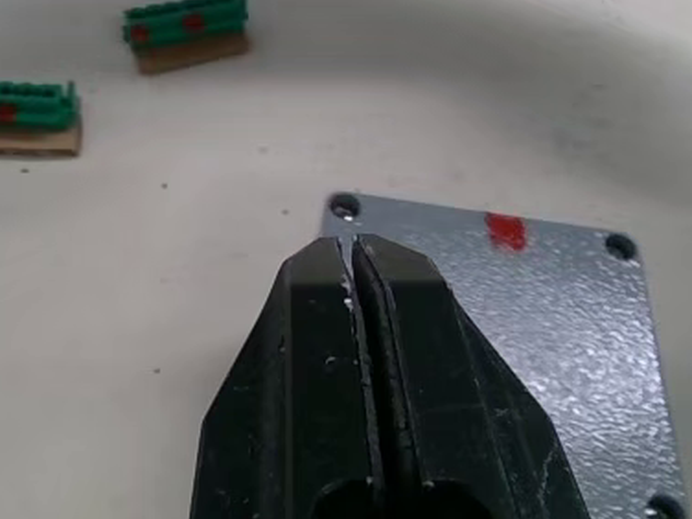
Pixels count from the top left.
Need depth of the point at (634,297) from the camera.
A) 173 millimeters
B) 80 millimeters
A) 173 millimeters
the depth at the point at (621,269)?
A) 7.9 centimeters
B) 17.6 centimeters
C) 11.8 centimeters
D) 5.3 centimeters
B) 17.6 centimeters
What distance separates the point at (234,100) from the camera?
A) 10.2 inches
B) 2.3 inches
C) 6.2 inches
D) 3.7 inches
A) 10.2 inches
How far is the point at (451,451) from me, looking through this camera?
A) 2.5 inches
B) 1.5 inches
A) 2.5 inches
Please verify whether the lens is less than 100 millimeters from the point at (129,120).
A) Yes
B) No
B) No
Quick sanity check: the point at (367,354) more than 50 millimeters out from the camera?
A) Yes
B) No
A) Yes
